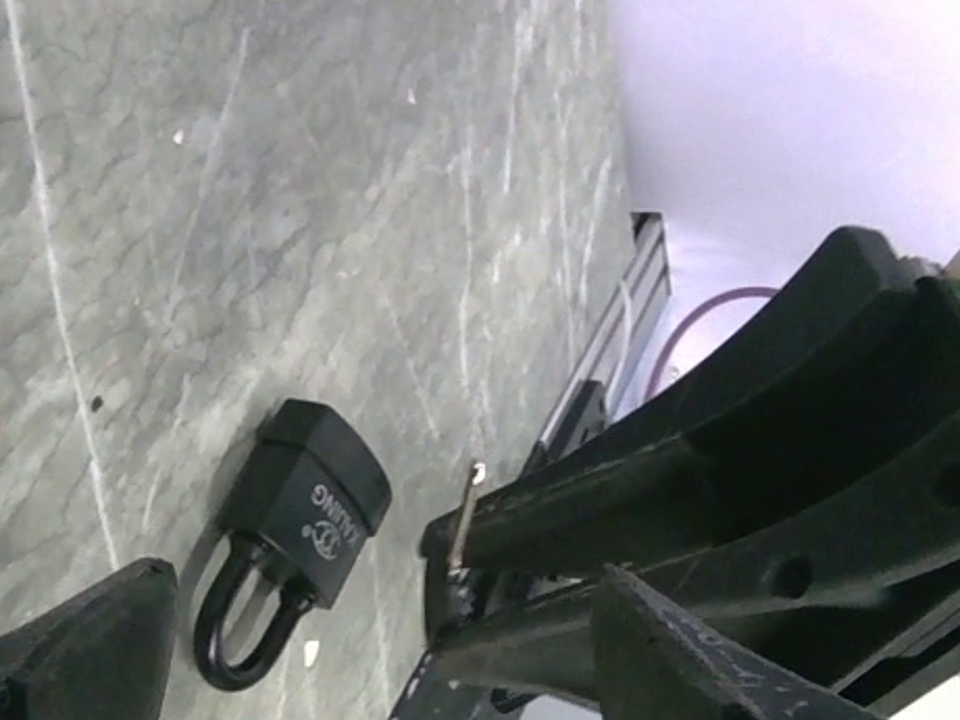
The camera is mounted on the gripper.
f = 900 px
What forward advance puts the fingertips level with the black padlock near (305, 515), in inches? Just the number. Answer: 3.3
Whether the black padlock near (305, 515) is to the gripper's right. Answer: no
